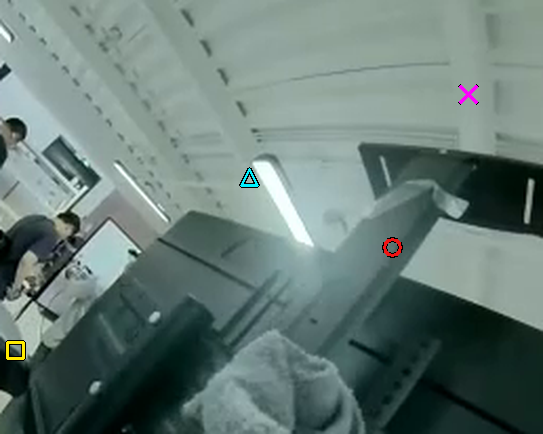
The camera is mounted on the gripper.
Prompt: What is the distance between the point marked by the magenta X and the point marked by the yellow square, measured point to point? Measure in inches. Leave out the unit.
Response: 60

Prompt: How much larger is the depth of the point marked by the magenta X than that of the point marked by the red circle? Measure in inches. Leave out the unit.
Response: 35

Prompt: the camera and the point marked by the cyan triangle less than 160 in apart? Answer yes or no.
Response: Yes.

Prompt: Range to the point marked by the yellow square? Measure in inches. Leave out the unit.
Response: 5

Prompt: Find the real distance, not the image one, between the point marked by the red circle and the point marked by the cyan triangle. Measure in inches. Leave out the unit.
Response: 109

